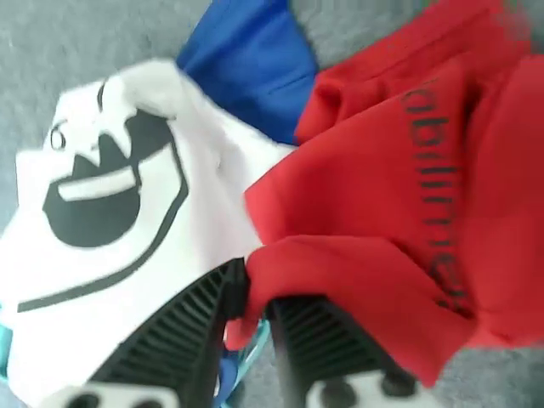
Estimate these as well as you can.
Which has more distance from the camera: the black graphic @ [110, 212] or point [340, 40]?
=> Point [340, 40].
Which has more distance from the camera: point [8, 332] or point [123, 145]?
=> Point [8, 332].
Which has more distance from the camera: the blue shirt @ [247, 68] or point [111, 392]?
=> The blue shirt @ [247, 68].
